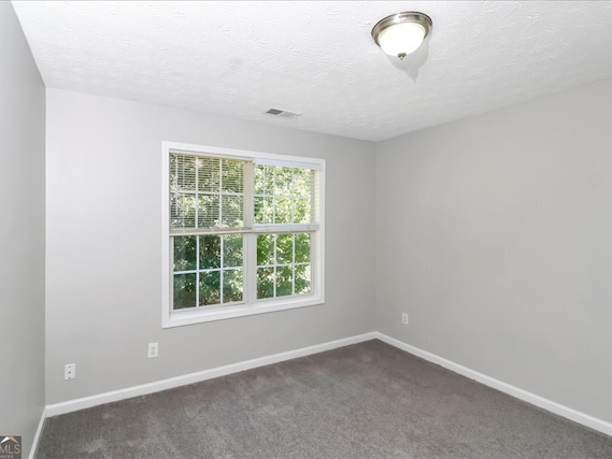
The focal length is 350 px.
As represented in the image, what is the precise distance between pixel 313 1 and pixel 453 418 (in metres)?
2.83

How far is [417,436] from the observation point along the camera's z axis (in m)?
2.37

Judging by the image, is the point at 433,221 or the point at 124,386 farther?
the point at 433,221

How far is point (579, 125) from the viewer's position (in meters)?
2.55

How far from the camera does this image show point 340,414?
2639mm

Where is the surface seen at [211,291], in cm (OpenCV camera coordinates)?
(-92, 60, 332)

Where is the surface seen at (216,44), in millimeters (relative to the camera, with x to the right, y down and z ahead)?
(-490, -1013, 1885)

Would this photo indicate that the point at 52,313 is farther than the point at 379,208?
No

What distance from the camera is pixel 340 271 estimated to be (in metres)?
4.02

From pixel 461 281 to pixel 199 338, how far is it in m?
2.51

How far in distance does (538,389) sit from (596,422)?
383 millimetres

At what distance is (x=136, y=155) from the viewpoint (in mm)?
2795

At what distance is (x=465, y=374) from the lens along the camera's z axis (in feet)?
10.8

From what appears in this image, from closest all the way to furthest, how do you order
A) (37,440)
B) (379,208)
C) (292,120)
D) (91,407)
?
1. (37,440)
2. (91,407)
3. (292,120)
4. (379,208)

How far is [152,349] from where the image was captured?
2897mm

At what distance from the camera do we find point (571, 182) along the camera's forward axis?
2.60 meters

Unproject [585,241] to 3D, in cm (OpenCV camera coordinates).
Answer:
(200, 8, 254)

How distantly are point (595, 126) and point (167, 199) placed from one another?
3272mm

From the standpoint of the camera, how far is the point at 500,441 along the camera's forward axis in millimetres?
2341

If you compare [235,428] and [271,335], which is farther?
[271,335]

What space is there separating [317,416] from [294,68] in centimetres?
247

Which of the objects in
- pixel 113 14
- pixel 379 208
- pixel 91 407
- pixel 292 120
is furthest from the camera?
pixel 379 208

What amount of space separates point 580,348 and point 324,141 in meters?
2.87
